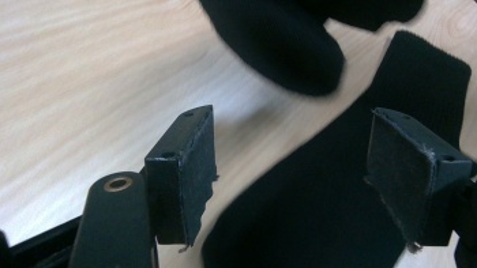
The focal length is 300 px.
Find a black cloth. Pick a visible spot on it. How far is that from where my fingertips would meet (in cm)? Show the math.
Where the fingertips would meet: pixel (291, 139), depth: about 11.4 cm
Black cloth: pixel (304, 230), depth: about 15.5 cm
Ahead = object depth - fingertip depth = 15.5 - 11.4 = 4.1 cm
Right of the fingertips: about 1.1 cm
Down from the fingertips: about 5.1 cm
Total distance = sqrt(ahead^2 + right^2 + down^2) = sqrt(4.1^2 + 1.1^2 + 5.1^2) = 6.6 cm
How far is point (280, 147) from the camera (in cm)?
18.2
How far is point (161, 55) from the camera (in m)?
0.20
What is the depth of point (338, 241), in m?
0.15
